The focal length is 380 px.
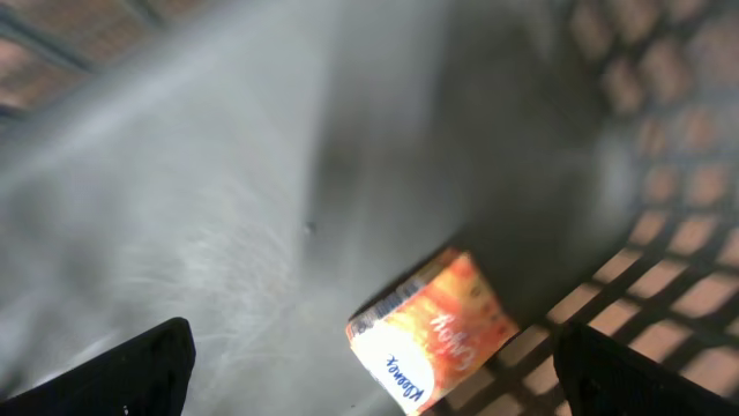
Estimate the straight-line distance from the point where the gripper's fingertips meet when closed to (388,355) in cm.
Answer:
9.8

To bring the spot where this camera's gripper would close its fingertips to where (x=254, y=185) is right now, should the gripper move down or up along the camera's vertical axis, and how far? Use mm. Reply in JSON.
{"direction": "up", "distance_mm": 46}

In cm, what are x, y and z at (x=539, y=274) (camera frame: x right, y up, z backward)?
(9.8, -3.9, -21.9)

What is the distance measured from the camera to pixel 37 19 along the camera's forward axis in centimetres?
12.9

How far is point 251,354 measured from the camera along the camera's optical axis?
0.652ft

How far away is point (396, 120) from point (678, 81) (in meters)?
0.135

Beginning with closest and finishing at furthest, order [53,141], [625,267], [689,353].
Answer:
1. [689,353]
2. [53,141]
3. [625,267]

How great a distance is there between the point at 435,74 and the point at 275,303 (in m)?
0.150

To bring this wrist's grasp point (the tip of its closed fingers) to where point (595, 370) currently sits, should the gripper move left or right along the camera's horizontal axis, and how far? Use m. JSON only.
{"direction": "right", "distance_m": 0.049}

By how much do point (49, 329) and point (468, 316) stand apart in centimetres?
20.6

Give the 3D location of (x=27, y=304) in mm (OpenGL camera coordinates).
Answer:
(-167, -46, -179)

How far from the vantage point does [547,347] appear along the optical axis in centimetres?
18.7

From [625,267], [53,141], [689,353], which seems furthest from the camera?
[625,267]

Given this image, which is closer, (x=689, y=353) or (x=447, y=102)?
(x=689, y=353)

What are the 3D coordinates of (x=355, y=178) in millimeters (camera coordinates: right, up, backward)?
(-9, 16, -200)

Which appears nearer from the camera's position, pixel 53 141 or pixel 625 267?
pixel 53 141

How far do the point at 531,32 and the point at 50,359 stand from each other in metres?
0.303

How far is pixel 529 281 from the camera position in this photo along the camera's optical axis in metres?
0.218

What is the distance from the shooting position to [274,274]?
0.649ft

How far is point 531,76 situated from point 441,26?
0.194ft

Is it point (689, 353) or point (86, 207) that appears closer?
point (689, 353)

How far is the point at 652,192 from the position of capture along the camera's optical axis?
0.695 ft

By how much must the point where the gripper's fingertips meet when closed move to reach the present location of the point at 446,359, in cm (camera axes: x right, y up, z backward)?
(3.8, -4.2, -9.3)

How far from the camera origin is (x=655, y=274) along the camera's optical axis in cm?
18.4

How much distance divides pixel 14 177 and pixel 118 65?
0.237 feet

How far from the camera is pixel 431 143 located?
205mm

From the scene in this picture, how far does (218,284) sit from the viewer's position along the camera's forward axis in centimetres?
19.4
